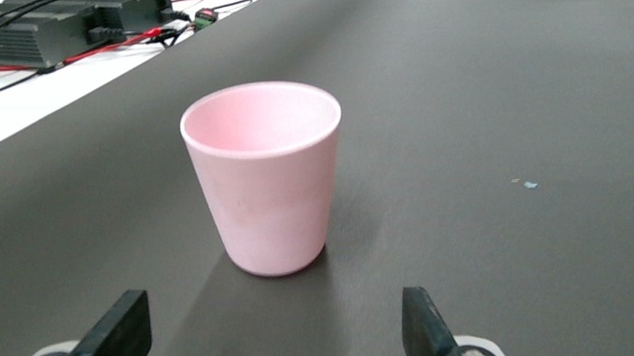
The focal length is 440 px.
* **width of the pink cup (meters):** 0.07
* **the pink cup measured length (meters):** 0.10
